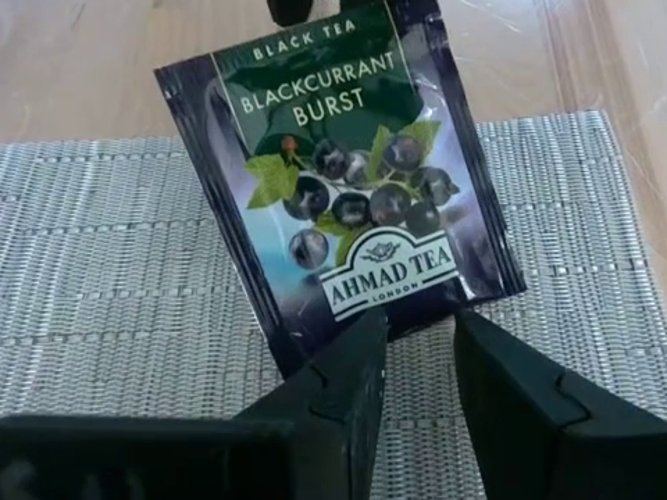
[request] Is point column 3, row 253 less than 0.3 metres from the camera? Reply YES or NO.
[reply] YES.
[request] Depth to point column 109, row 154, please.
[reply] Estimated at 14.2 centimetres.
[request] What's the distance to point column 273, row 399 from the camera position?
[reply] About 6.4 centimetres from the camera.
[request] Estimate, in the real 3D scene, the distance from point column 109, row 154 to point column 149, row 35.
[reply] My estimate is 5.2 centimetres.
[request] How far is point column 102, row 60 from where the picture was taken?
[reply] 16.0 centimetres.
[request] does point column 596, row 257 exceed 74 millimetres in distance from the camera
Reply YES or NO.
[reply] YES.
